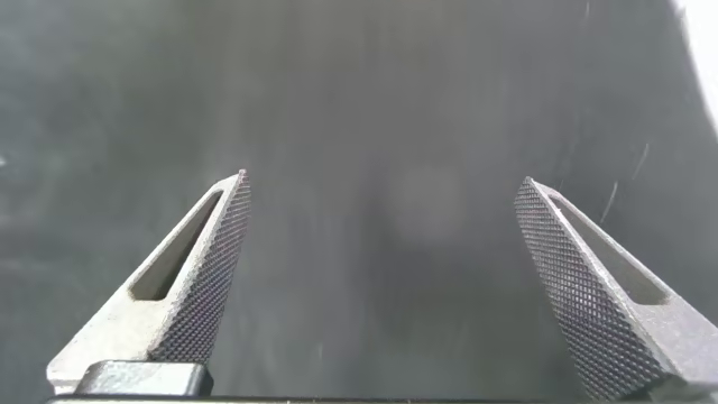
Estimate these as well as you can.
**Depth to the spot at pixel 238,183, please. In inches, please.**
Approximately 4.8 in.

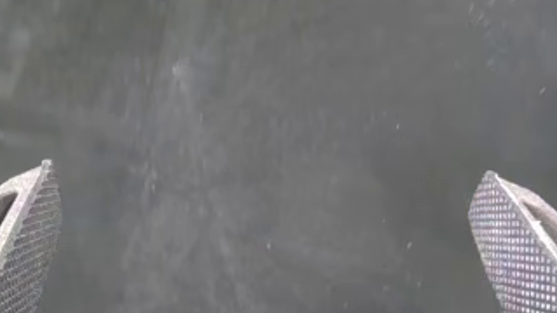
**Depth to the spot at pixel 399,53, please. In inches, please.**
Approximately 13.4 in.

